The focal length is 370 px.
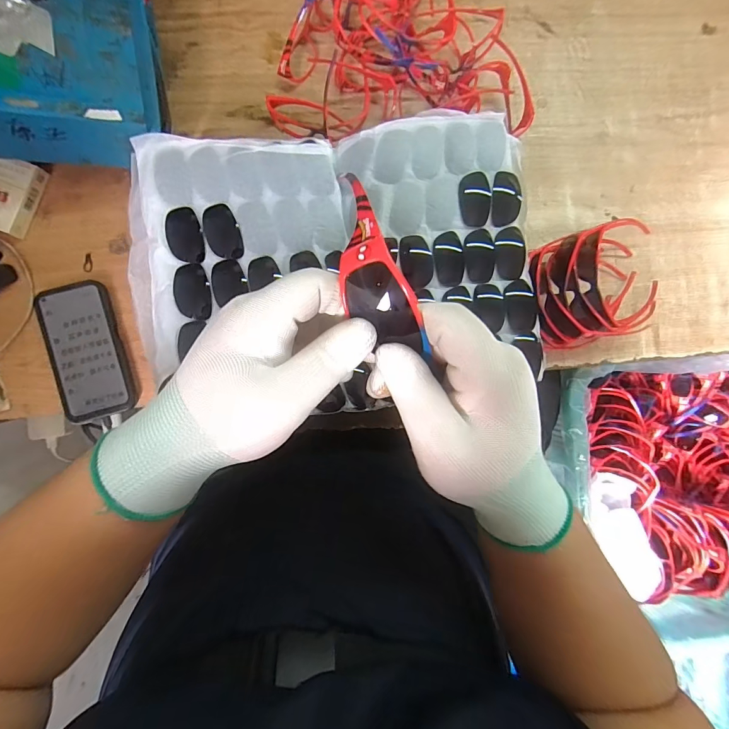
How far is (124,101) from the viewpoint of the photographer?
384 millimetres

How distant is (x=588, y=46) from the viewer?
0.526m

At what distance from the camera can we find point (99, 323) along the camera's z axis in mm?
455

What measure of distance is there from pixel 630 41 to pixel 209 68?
0.596 m

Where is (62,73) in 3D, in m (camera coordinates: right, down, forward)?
(-0.300, -0.289, 0.365)

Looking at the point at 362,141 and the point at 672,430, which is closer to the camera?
the point at 362,141

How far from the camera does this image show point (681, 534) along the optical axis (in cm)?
64.3

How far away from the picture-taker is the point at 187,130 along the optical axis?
1.579ft

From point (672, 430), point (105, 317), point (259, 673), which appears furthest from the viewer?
point (672, 430)

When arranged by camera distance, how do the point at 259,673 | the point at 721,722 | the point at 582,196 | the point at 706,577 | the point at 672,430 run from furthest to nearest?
the point at 721,722 > the point at 672,430 > the point at 706,577 > the point at 582,196 > the point at 259,673

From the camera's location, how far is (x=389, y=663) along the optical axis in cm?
23.9

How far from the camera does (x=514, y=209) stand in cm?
39.3

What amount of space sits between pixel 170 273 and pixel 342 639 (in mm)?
343

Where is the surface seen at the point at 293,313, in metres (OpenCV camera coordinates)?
(-0.035, -0.025, 0.181)

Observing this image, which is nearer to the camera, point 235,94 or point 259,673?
point 259,673

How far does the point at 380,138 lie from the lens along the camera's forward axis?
0.372 m

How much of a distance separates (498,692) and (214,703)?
0.172m

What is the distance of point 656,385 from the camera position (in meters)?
0.776

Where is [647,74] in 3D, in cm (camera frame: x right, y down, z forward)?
(41.0, -42.0, 53.2)

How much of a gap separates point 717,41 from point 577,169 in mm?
294

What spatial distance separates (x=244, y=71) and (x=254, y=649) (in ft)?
2.084

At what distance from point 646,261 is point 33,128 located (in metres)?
0.757

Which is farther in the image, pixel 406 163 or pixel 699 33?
pixel 699 33
